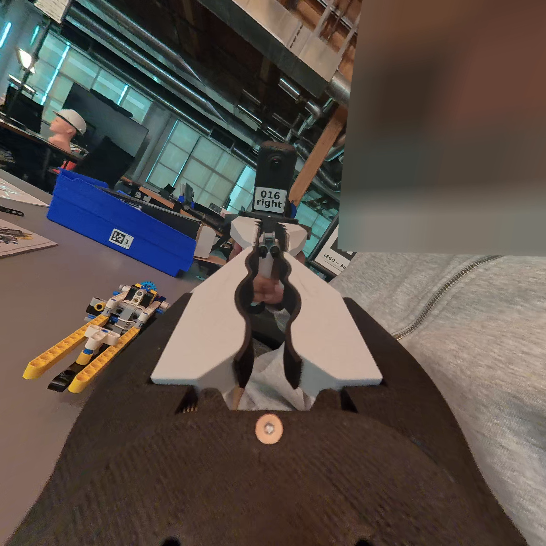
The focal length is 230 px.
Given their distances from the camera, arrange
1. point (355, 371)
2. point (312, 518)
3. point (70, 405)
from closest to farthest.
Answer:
point (312, 518), point (355, 371), point (70, 405)

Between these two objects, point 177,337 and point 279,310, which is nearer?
point 177,337

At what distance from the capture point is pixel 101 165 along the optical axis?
2.07 m

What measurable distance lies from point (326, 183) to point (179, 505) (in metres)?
4.54

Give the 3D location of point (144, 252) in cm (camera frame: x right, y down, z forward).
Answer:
(-28.3, -4.4, 50.7)

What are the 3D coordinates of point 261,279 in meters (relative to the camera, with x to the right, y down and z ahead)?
(-0.013, 0.008, 0.258)

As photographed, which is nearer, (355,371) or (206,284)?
(355,371)

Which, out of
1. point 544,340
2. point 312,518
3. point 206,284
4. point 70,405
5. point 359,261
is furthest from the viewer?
point 359,261

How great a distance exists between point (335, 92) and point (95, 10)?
463.7 centimetres

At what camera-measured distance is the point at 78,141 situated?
276.0cm

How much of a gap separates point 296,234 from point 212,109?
229.34 inches

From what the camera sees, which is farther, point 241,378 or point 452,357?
point 452,357

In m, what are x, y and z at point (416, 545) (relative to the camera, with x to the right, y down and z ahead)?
(0.023, 0.044, 0.037)

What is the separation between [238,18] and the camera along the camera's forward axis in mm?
2157

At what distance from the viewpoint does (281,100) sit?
3.75 metres

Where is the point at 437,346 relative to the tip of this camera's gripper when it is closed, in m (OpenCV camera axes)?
(0.133, 0.074, 0.033)

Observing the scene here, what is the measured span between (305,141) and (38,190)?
4168mm

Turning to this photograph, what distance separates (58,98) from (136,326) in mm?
7626

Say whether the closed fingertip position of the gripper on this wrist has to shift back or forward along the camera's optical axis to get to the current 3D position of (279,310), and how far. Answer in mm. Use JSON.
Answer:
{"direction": "forward", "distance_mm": 192}

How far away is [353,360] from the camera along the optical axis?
0.227 feet

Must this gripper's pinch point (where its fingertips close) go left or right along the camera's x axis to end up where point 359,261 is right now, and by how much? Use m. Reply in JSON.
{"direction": "right", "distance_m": 0.130}

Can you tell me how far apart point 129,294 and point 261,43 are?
3094 mm

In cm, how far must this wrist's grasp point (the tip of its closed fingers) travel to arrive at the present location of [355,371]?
9.9

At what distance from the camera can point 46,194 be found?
0.59 meters

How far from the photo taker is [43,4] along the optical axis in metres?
1.82

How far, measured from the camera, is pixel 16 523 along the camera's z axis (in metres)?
0.10

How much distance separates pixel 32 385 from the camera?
0.533 feet
